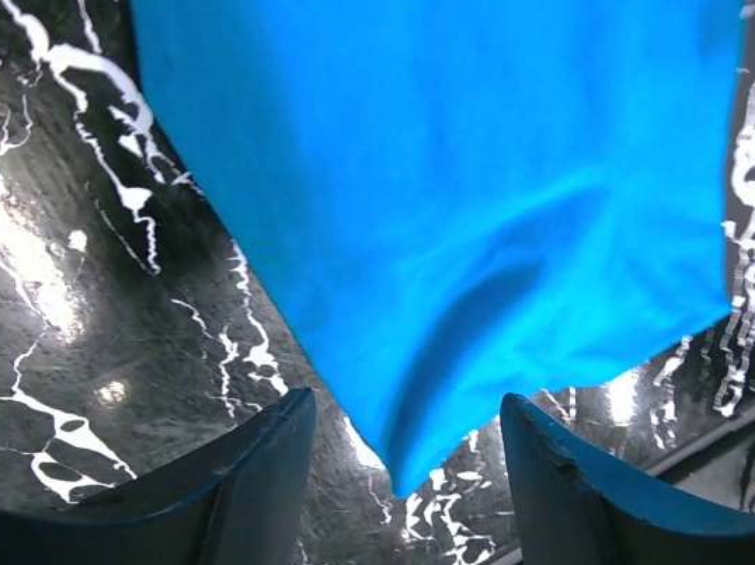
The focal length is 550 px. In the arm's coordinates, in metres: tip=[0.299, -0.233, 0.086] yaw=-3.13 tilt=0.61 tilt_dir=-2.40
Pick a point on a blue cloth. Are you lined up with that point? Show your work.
Blue cloth: pixel (466, 181)
Spot straight below the gripper: (344, 329)
Gap right in the image ≈ 0.043 m
Gap up in the image ≈ 0.048 m
Image right, in the arm's axes = (cos(yaw), sin(yaw)) = (cos(-3.13), sin(-3.13)) = (-1.000, -0.012)
Image up, in the arm's axes = (-sin(yaw), cos(yaw)) = (0.012, -1.000)
Move = gap right × image right + gap up × image up = 0.043 × (-1.000, -0.012) + 0.048 × (0.012, -1.000) = (-0.042, -0.049) m
Goal = tip + move = (0.299, -0.233) + (-0.042, -0.049) = (0.257, -0.282) m
Distance to move = √((-0.042)² + (-0.049)²) = 0.065 m
Lined up (within 0.02 m)? 0.065 ≥ 0.02, so no
